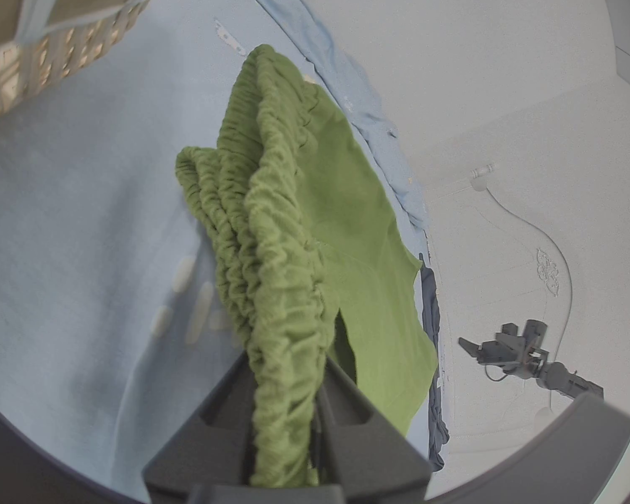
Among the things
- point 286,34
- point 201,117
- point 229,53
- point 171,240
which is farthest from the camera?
point 286,34

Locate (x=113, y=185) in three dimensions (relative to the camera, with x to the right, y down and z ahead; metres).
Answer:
(-0.075, -0.024, 0.058)

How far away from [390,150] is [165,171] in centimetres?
65.3

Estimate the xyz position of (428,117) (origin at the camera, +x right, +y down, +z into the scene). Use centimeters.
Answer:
(88.0, -97.3, 137.1)

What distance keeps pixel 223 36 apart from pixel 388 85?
153.0 centimetres

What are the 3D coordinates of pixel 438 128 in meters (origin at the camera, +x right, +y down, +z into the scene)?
(0.988, -0.927, 1.430)

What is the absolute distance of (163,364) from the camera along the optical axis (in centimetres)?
6.3

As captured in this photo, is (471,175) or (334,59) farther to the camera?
(471,175)

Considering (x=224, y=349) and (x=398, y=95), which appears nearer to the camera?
(x=224, y=349)

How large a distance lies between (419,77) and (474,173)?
0.729 metres

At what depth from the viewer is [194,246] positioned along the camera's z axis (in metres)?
0.086

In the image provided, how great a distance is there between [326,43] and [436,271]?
108.0 cm

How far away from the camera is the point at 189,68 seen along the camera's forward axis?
99 millimetres

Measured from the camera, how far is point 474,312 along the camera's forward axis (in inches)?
34.02

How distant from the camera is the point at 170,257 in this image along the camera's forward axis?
0.247ft

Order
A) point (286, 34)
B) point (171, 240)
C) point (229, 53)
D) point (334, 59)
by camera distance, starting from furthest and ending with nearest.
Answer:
point (334, 59) > point (286, 34) > point (229, 53) > point (171, 240)

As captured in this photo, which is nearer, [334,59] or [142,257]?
[142,257]

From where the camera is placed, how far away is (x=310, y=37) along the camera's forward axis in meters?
0.346

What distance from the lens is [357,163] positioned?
0.530ft

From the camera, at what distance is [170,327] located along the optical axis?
0.225 ft

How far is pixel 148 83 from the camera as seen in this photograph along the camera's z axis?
73 mm

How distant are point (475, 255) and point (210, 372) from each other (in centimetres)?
122.6

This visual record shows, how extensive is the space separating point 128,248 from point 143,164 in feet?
0.124
